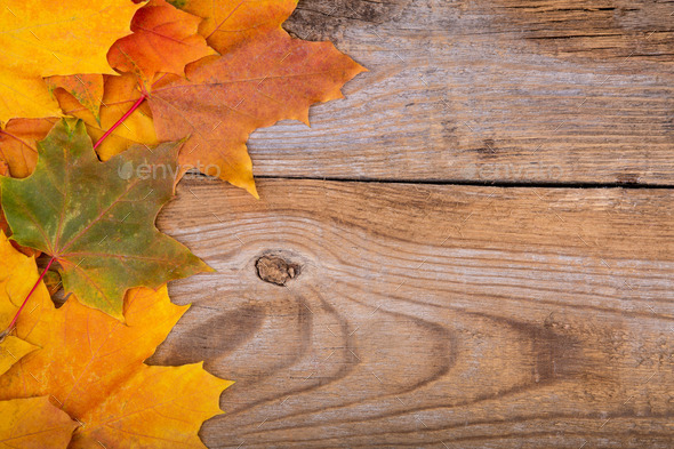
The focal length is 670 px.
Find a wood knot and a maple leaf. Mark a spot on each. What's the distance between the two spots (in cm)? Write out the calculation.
Wood knot: pixel (275, 270), depth ≈ 35.8 cm
Maple leaf: pixel (245, 98), depth ≈ 34.2 cm
Offset across the image ≈ 8.9 cm
Depth offset = 35.8 - 34.2 = 1.6 cm
Straight-line distance = √(offset across the image² + depth offset²) = √(8.9² + 1.6²) = 9.0 cm
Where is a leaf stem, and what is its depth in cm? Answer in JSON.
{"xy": [121, 120], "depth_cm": 34.2}
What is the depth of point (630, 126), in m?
0.353
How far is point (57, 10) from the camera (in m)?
0.316
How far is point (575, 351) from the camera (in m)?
0.358
